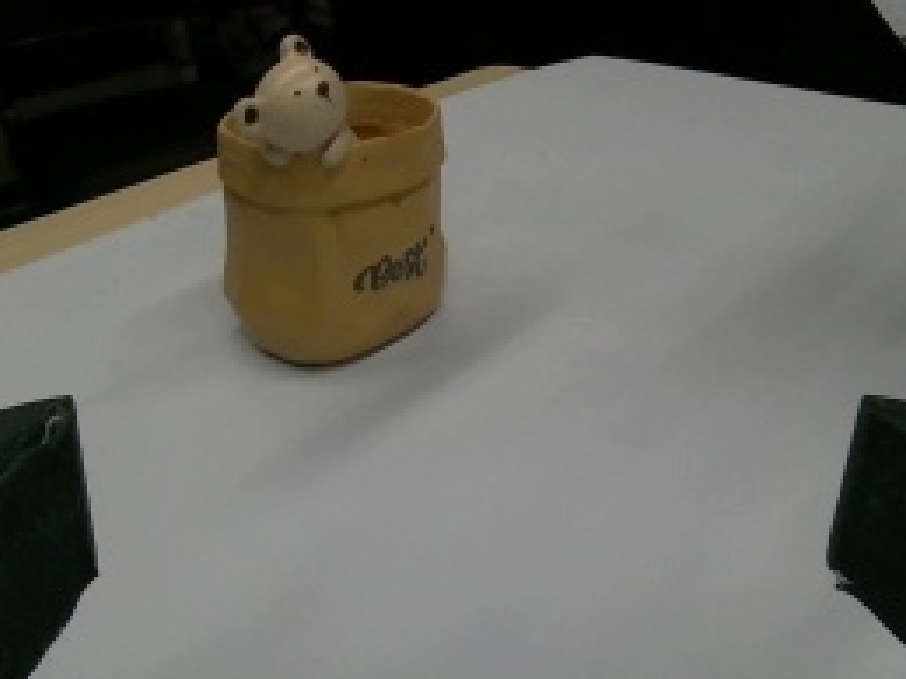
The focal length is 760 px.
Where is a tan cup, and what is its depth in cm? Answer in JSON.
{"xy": [334, 260], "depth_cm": 25.0}
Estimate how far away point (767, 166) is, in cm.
41.0
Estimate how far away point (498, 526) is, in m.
0.213
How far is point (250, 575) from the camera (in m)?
0.203
